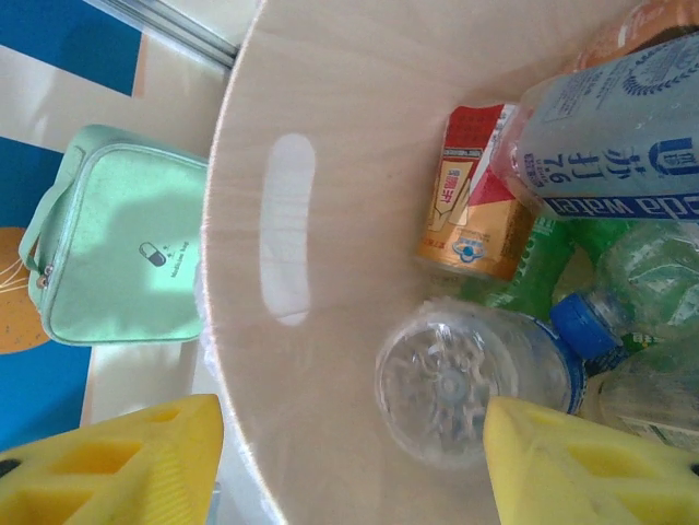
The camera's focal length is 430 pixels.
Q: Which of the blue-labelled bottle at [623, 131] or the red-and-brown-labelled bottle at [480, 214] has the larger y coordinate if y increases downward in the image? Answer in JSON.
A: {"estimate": "the red-and-brown-labelled bottle"}
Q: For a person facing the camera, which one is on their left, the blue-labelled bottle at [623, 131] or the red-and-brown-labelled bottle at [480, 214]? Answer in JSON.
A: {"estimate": "the blue-labelled bottle"}
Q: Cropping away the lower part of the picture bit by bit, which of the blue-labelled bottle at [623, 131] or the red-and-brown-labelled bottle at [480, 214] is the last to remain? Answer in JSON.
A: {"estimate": "the blue-labelled bottle"}
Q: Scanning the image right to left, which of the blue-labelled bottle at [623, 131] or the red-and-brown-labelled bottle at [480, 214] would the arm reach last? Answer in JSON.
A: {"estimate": "the red-and-brown-labelled bottle"}
